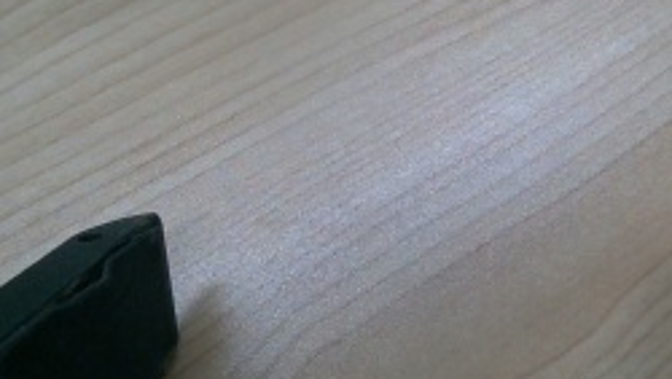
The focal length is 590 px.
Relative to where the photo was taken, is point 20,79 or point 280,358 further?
point 20,79

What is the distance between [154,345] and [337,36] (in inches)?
2.90

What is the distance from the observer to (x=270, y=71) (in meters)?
0.124

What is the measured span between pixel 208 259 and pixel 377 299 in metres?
0.031

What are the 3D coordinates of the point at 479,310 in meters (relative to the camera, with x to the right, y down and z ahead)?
(0.024, 0.020, 0.096)

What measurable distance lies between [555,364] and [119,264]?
6.7cm

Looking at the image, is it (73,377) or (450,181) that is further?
(450,181)

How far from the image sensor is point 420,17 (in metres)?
0.127

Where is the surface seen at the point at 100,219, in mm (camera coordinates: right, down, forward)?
(-42, 5, 111)

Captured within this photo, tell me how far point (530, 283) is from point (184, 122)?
73 mm

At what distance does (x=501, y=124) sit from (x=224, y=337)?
0.211 feet

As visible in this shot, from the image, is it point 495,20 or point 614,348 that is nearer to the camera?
point 614,348

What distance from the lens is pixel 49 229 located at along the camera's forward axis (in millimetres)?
111

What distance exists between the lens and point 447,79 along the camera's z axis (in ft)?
0.390

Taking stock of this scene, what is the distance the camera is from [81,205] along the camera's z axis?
4.43 inches

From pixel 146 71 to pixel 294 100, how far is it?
32 mm

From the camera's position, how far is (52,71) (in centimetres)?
12.8

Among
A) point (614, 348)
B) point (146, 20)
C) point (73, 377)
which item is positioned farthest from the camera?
point (146, 20)

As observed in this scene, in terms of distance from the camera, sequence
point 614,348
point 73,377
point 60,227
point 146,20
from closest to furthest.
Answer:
1. point 73,377
2. point 614,348
3. point 60,227
4. point 146,20

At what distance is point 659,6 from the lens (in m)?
0.123

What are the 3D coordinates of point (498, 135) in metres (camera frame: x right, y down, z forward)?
(0.032, -0.010, 0.111)

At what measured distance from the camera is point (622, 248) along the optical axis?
9.8 centimetres

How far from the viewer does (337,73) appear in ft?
0.399
